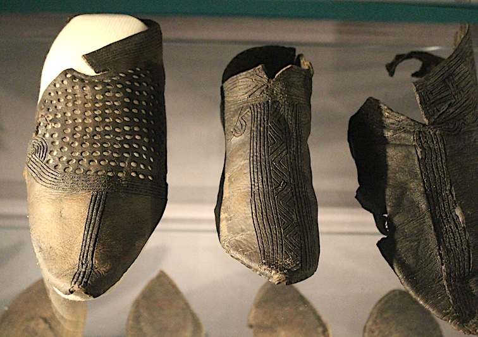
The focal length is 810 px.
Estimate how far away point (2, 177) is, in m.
0.724
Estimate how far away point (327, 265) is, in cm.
73.1
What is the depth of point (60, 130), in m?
0.564
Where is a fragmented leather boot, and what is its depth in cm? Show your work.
Position in the image: (98, 151)
Opposite edges: (80, 298), (113, 14)
Size in pixels = √((113 - 80)² + (298 - 14)²) = 286 px
True size ≈ 20.0 cm
Depth = focal length × true size / size in pixels = 810 × 20.0 / 286 = 56.6 cm
